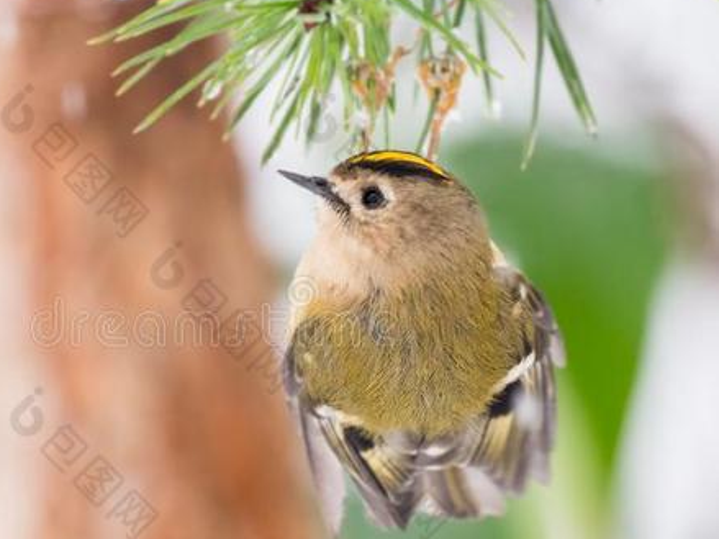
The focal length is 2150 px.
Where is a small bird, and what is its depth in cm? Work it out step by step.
Location: (415, 348)
Edge pixels: (375, 154), (451, 515)
Size in pixels = √((451 - 375)² + (515 - 154)²) = 369 px
Real size ≈ 7.0 cm
Distance = focal length × real size / size in pixels = 2150 × 7.0 / 369 = 40.8 cm
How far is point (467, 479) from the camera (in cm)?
42.3
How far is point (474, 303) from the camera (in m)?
0.41
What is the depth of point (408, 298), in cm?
40.6
